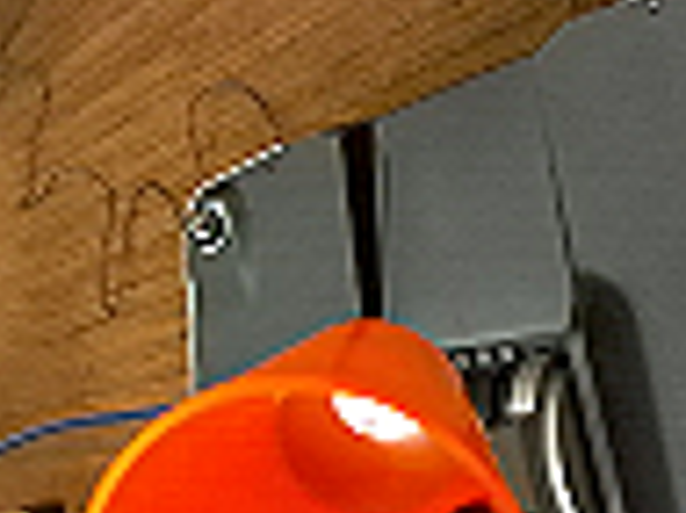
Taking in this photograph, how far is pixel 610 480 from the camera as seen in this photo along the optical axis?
1.243 feet

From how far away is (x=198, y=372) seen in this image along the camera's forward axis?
69.3cm

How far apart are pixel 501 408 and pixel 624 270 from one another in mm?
132

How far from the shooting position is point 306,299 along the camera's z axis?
0.61m

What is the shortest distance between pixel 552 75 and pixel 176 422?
429 mm

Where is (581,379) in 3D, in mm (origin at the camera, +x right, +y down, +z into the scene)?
(145, 75, 388)

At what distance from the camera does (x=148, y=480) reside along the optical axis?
127 millimetres

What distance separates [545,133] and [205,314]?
390mm

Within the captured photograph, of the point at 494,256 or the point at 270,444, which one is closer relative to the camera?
the point at 270,444

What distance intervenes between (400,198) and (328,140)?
0.09 m

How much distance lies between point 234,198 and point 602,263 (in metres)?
0.39

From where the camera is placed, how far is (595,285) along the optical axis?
1.418 ft

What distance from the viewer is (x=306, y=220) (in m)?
0.62

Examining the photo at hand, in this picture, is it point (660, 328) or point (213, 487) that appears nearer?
point (213, 487)

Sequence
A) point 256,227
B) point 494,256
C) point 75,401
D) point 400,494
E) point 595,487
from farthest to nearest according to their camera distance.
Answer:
1. point 75,401
2. point 256,227
3. point 494,256
4. point 595,487
5. point 400,494

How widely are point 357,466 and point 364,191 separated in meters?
0.46

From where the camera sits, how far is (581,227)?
0.44m

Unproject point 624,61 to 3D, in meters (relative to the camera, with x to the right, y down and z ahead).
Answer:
(0.197, -0.137, 0.440)

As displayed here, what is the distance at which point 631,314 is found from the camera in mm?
417

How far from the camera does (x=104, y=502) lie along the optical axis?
4.74 inches

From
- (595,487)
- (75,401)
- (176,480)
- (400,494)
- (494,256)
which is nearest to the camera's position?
(176,480)

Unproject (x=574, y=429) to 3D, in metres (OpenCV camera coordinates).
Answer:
(0.139, 0.104, 0.382)

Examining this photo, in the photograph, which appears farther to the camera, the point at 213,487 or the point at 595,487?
the point at 595,487
